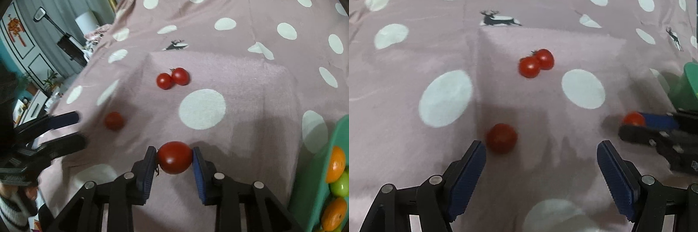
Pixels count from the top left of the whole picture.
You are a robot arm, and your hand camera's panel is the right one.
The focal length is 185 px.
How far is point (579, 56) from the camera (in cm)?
29.1
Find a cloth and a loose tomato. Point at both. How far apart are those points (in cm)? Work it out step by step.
Cloth: pixel (514, 9), depth ~ 35.1 cm
Loose tomato: pixel (502, 138), depth ~ 16.4 cm
Difference in the image plane ~ 21.7 cm
Depth difference = 35.1 - 16.4 = 18.7 cm
Straight-line distance = sqrt(difference in the image plane**2 + depth difference**2) = sqrt(21.7**2 + 18.7**2) = 28.6 cm
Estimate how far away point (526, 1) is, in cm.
38.9
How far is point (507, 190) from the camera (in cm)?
15.1
